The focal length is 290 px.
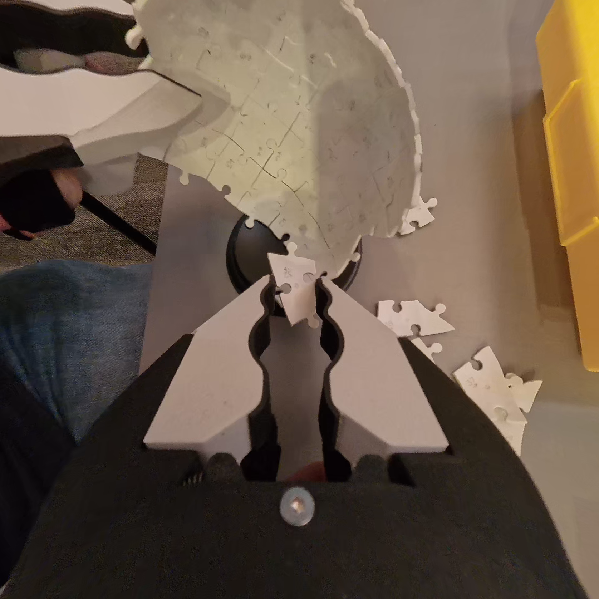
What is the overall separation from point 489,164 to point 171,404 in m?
0.228

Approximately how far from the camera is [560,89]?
6.13 inches

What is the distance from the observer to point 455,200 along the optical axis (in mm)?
189

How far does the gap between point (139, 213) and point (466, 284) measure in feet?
3.895

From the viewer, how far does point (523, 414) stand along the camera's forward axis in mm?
150

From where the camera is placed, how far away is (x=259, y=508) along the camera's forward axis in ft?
0.157

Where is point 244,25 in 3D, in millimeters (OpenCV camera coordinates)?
(-20, -99, 108)

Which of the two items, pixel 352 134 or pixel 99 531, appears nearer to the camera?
pixel 99 531

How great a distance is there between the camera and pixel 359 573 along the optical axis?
0.041 metres

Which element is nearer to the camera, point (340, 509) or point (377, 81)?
point (340, 509)

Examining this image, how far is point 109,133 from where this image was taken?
103mm

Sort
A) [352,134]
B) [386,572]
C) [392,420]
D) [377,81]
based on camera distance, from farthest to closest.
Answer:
[352,134] → [377,81] → [392,420] → [386,572]

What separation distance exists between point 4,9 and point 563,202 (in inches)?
9.41

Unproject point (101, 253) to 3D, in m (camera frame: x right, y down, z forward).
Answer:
(-0.728, -0.168, 1.057)

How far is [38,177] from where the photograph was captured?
11.3cm

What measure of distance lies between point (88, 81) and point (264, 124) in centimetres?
6.8

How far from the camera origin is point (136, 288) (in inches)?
9.81

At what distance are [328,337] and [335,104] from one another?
0.093m

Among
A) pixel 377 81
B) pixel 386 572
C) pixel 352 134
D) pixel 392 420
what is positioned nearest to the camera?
pixel 386 572

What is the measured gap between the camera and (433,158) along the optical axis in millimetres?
200

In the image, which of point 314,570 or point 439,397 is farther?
point 439,397

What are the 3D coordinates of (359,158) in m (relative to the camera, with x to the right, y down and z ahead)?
(0.025, -0.059, 0.123)

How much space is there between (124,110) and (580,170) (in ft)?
0.640
